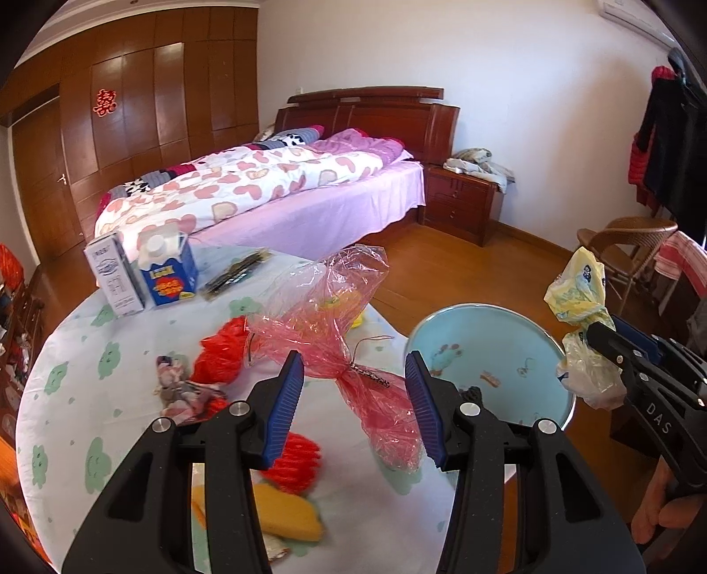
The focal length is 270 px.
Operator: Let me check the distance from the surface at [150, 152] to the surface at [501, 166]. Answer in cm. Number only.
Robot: 356.8
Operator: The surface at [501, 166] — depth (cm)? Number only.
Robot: 170.1
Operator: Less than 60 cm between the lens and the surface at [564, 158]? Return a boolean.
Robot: false
